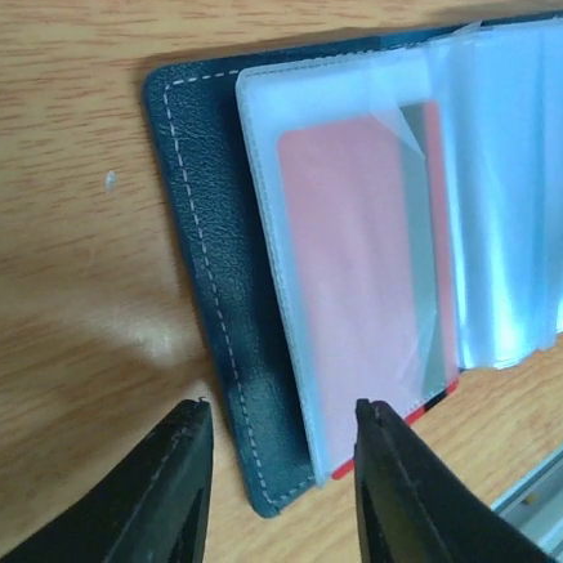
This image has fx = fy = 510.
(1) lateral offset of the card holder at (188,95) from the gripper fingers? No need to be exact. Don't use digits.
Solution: Nineteen millimetres to the left
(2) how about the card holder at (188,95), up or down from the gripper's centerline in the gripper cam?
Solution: Up
